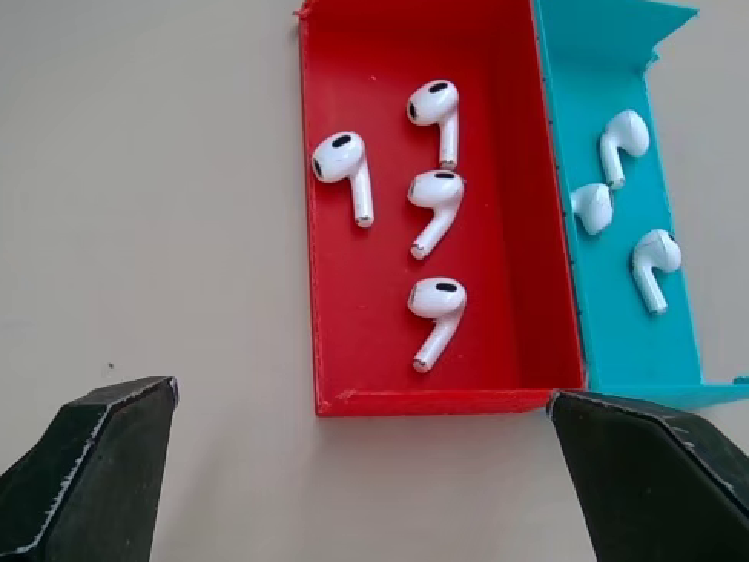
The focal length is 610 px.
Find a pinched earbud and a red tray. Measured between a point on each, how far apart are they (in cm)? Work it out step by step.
Pinched earbud: at (336, 160), depth ≈ 19.4 cm
Red tray: at (370, 49), depth ≈ 22.1 cm
Offset across the image ≈ 5.2 cm
Depth offset = 22.1 − 19.4 = 2.7 cm
Distance = √(offset across the image² + depth offset²) = √(5.2² + 2.7²) = 5.9 cm
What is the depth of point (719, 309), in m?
0.231
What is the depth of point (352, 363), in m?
0.190
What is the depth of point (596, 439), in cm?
8.8
